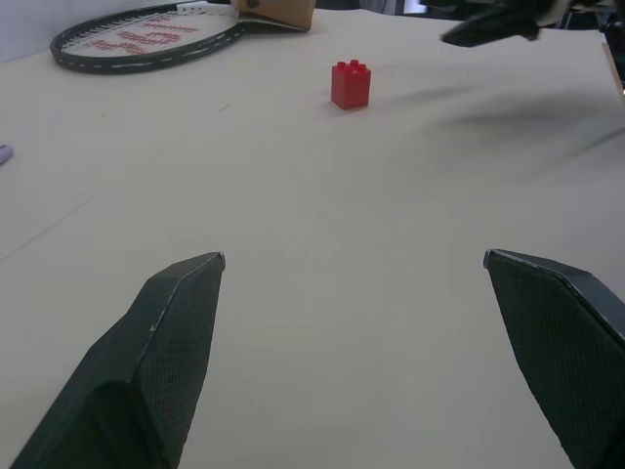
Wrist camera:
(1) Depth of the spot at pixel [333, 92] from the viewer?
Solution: Around 41.6 cm.
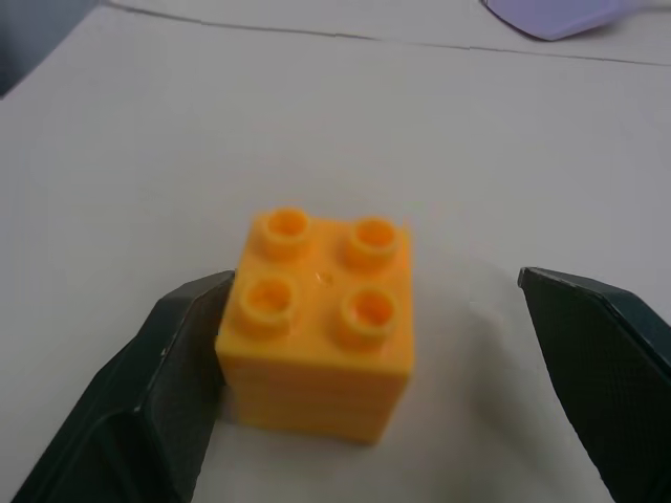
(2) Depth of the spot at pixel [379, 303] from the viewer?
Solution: Around 7.1 cm.
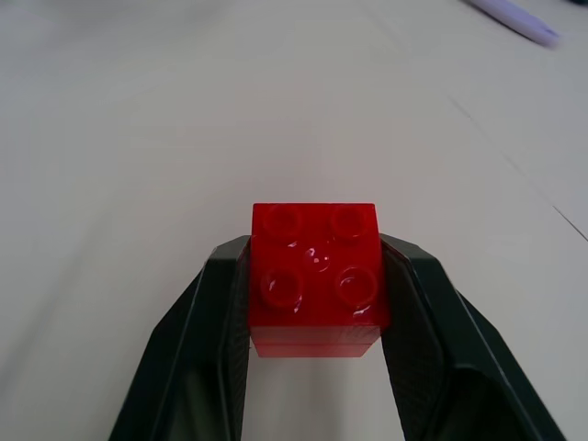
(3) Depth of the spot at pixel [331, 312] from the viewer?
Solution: Around 8.0 cm.
